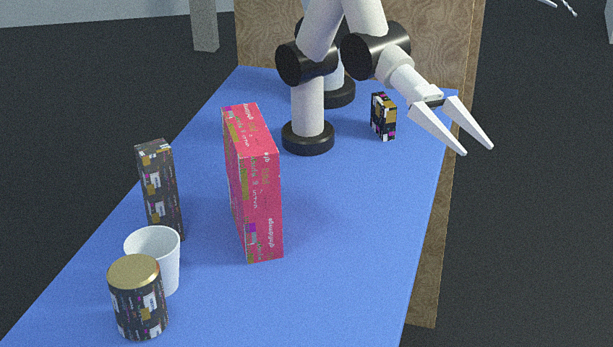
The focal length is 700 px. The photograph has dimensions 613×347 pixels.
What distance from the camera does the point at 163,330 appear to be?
1023 millimetres

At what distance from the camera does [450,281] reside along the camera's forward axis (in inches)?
90.87

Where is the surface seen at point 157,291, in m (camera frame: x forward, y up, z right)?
(0.983, -0.166, -0.210)

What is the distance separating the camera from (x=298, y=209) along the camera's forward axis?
4.180 ft

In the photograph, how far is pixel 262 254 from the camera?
45.14 inches

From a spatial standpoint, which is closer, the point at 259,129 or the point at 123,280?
the point at 123,280

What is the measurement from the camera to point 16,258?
2.440 meters

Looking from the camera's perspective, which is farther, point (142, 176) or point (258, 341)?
point (142, 176)

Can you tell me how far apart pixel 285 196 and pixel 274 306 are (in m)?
0.288

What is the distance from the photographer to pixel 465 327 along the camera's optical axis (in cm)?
213.6

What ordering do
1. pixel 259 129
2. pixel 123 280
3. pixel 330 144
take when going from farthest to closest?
pixel 330 144 > pixel 259 129 > pixel 123 280

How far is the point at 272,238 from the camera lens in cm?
113.4

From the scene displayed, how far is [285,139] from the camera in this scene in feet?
4.674

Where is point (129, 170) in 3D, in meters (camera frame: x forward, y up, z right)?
(2.891, 0.010, -0.731)

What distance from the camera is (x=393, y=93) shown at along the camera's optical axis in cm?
164.6

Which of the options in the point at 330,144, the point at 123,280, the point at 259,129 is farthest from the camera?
the point at 330,144

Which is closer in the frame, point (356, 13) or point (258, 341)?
point (258, 341)

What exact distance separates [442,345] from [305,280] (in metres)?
1.097

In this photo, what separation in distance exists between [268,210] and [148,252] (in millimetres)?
202

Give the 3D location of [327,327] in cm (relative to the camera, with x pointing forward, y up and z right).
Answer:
(103.0, -22.7, 3.1)

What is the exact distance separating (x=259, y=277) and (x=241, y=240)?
0.278 feet

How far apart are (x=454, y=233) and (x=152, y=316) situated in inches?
66.93

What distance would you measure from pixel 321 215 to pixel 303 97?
0.254m
